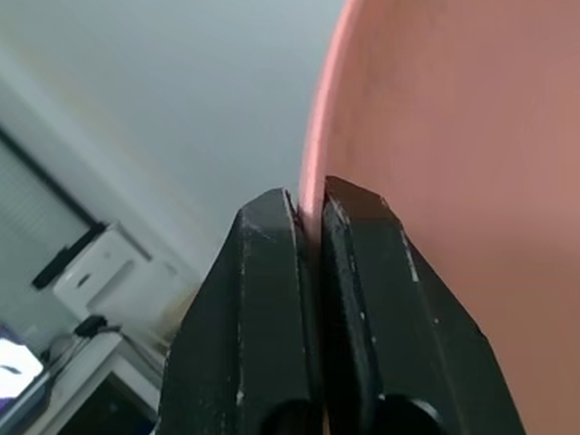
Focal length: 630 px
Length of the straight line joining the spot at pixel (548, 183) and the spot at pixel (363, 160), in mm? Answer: It's about 47 mm.
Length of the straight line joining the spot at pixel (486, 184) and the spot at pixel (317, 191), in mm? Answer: It's about 53 mm.
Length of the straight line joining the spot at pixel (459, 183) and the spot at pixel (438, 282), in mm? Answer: It's about 56 mm.
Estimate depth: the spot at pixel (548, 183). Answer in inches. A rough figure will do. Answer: It's about 5 in away.
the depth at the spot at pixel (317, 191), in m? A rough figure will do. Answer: Its depth is about 0.09 m.
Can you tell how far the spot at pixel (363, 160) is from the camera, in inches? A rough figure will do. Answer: 4 in, roughly.
